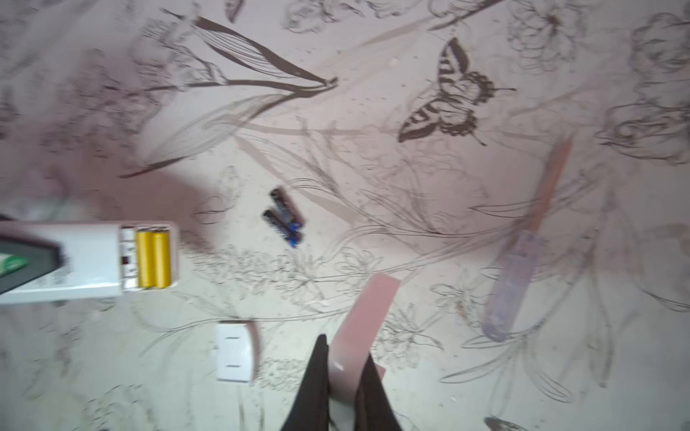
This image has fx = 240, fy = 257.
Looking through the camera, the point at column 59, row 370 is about 28.0 cm away.
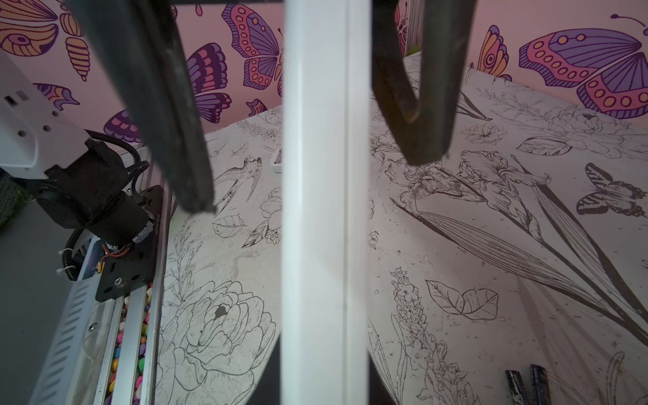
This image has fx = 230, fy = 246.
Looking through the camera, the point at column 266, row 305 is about 26.3 cm away.
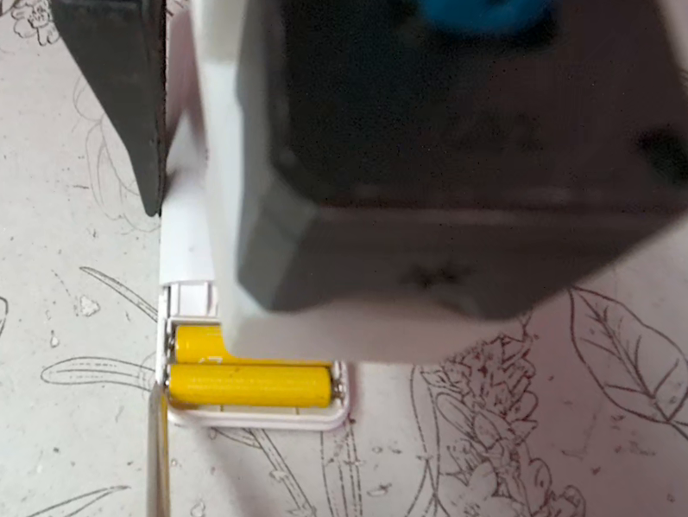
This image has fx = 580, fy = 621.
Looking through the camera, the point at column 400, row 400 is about 17.9 cm away.
